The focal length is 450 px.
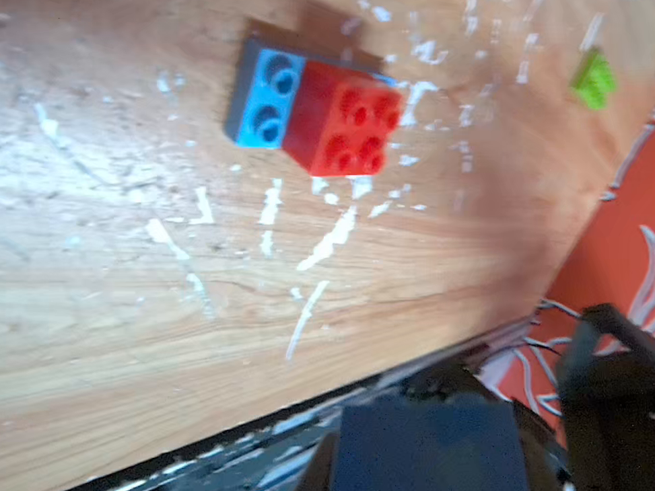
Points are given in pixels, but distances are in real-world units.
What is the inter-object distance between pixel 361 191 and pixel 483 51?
97 mm

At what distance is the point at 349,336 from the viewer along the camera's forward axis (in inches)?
11.89

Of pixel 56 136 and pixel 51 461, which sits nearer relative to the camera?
pixel 56 136

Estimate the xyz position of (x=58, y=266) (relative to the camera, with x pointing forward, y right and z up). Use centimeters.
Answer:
(15.4, -7.6, -0.4)

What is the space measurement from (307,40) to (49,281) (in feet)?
0.348

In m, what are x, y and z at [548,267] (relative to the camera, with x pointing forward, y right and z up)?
(0.590, 0.310, -0.030)

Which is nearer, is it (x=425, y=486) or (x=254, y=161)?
(x=425, y=486)

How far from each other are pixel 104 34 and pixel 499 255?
37.2cm

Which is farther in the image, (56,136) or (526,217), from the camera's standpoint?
(526,217)

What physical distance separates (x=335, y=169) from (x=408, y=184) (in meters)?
0.101

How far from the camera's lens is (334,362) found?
30.8 centimetres

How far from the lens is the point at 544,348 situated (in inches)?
28.51

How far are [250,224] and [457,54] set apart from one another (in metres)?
0.125

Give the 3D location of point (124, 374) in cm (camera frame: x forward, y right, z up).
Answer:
(19.7, -7.4, -4.4)

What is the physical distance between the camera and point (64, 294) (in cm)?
16.1

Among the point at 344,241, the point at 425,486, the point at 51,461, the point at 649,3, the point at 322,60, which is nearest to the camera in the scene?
the point at 425,486

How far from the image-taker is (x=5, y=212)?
0.446 ft

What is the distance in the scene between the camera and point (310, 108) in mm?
152

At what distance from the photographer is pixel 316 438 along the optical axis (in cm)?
37.0

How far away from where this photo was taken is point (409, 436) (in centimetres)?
7.7

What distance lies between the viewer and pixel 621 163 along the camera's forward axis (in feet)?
1.853

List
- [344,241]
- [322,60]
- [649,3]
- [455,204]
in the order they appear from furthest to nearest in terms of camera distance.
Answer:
1. [649,3]
2. [455,204]
3. [344,241]
4. [322,60]

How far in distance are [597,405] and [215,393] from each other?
21.0cm
